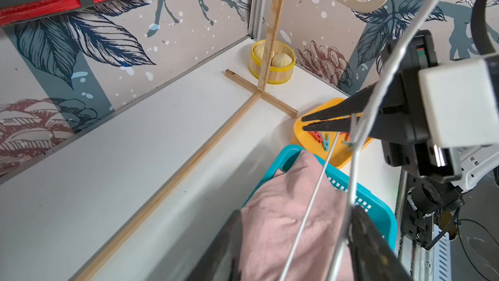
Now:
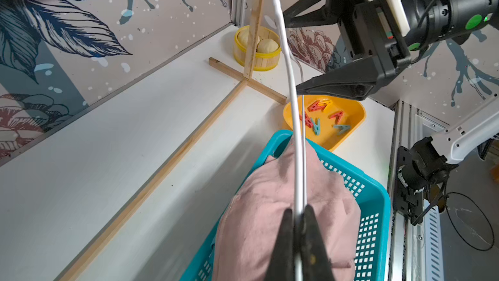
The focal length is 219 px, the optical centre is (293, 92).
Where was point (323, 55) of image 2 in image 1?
[336, 70]
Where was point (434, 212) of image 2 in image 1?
[445, 239]
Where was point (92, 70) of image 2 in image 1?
[120, 78]
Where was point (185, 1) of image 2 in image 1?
[206, 16]
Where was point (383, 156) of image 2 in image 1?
[392, 176]
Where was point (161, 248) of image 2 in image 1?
[172, 252]
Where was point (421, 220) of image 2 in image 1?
[431, 246]
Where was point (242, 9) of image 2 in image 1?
[259, 23]
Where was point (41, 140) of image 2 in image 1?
[72, 141]
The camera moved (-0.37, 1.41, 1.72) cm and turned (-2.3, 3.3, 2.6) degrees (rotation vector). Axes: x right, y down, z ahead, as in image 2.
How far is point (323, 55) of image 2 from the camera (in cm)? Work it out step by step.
In image 1: (336, 70)
Lens distortion: small
Without the rotation = (336, 70) rotated by (2.3, -3.3, -2.6) degrees = (322, 60)
Parallax in y = 60 - 55 = 5 px, too small to triangulate
Depth ≈ 87.5 cm
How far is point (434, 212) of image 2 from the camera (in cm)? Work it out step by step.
In image 1: (445, 239)
Lens distortion: small, but non-square pixels can throw off triangulation
Depth ≈ 55.2 cm
